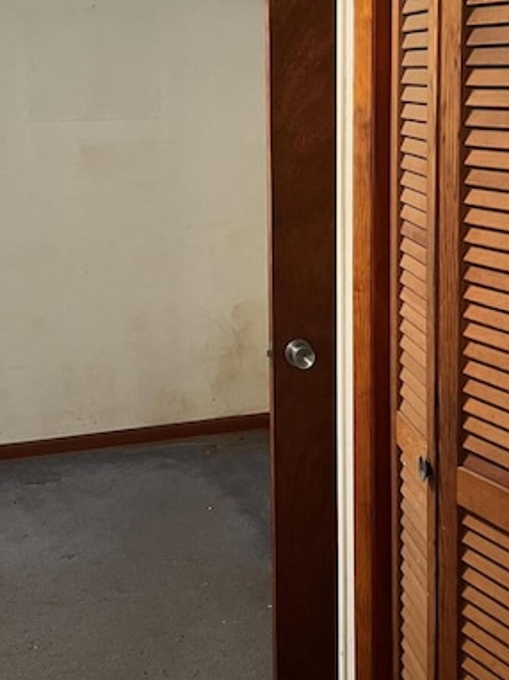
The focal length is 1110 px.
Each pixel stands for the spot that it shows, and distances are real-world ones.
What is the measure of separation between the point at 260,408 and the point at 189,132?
3.97ft

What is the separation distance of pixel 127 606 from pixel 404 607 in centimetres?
135

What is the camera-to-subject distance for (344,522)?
229 cm

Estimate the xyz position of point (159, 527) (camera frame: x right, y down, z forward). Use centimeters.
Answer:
(-32, 62, 380)

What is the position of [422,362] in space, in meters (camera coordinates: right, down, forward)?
(0.28, 0.04, 1.88)

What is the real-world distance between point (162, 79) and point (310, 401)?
7.32ft

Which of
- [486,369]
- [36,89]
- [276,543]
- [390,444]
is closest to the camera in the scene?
[486,369]

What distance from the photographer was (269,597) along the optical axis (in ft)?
10.8

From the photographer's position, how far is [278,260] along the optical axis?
2.45 meters

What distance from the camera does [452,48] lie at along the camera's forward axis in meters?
1.63

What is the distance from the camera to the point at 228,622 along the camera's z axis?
10.4 ft

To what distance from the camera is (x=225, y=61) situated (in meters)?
4.44

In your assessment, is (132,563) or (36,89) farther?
(36,89)

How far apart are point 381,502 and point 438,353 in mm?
465

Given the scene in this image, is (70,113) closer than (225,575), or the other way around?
(225,575)

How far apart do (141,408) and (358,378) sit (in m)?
2.62

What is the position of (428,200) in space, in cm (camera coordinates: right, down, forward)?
(28, -23, 177)

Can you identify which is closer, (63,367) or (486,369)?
(486,369)

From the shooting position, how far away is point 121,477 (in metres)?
4.26

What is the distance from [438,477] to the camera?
1.83m

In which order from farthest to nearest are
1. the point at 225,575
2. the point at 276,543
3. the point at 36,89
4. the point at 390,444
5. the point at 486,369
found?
the point at 36,89 > the point at 225,575 > the point at 276,543 > the point at 390,444 > the point at 486,369

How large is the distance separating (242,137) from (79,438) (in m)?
1.39

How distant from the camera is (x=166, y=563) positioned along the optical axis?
353 cm
